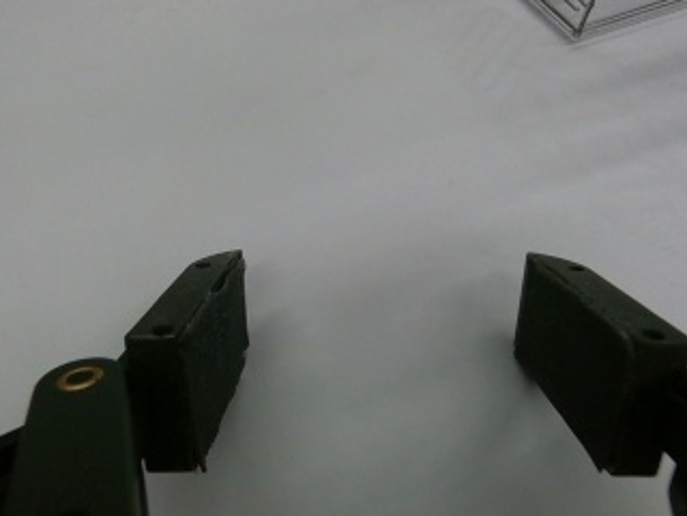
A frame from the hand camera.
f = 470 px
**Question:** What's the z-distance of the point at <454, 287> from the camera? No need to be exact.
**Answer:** Relative to the camera, the point at <454, 287> sits at a depth of 12 cm.

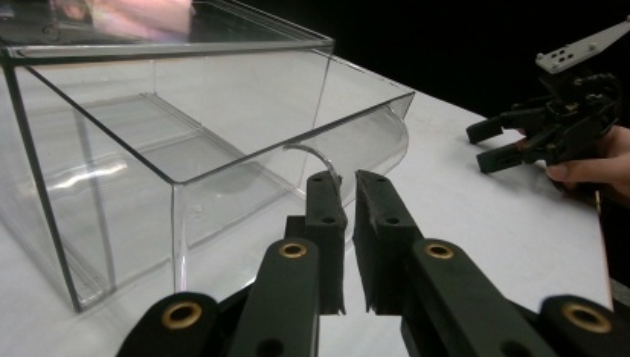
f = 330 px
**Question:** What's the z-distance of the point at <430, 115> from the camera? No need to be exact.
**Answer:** Relative to the camera, the point at <430, 115> sits at a depth of 49 cm.

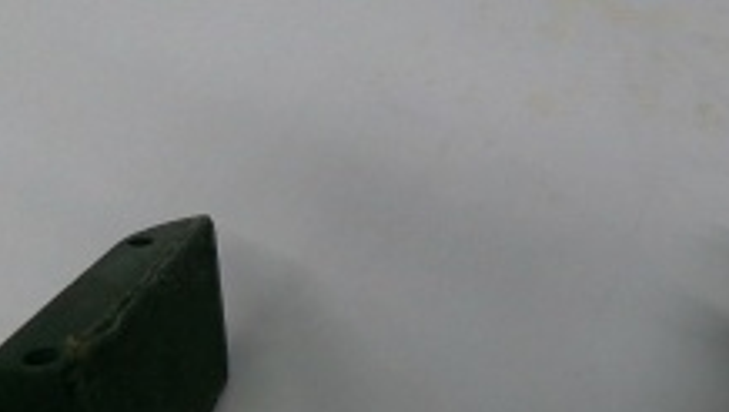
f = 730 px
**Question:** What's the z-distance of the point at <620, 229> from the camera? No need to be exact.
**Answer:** Relative to the camera, the point at <620, 229> sits at a depth of 11 cm.

